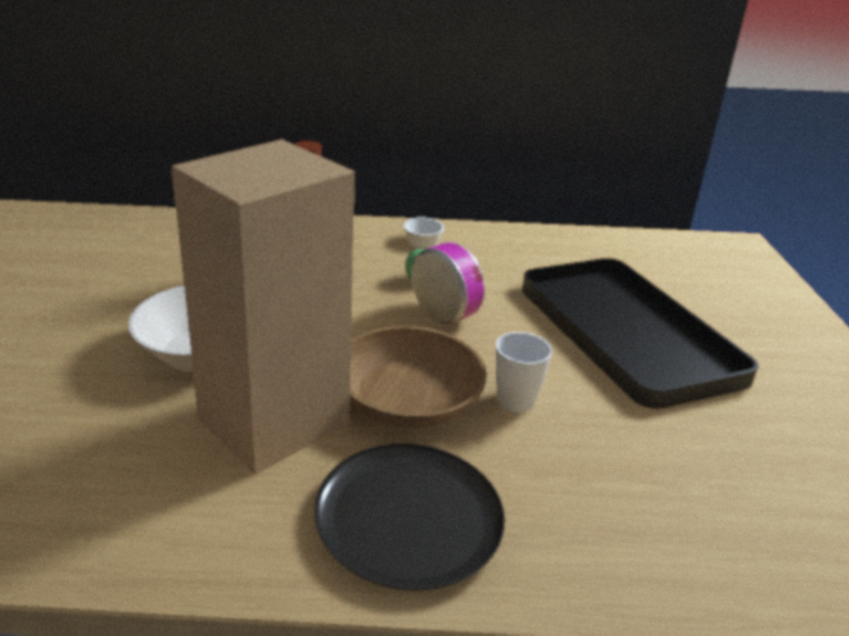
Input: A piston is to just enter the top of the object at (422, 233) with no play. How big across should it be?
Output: 4.8cm
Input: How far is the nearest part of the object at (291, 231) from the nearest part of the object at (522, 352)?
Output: 13.4cm
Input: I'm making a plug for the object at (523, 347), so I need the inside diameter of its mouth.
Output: 4.7cm
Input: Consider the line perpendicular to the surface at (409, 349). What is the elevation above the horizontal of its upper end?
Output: 43°
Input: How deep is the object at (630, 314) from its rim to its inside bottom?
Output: 1.8cm
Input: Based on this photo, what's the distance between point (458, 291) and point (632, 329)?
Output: 20.1cm
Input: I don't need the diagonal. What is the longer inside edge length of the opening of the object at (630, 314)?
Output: 23.8cm
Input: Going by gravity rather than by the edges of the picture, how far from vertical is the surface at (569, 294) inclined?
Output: 90°
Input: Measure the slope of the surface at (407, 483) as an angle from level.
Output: 0°
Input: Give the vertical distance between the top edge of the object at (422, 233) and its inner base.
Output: 1.8cm
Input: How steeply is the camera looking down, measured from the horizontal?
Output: 32°
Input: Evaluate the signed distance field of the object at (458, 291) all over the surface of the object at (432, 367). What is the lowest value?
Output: 4.5cm
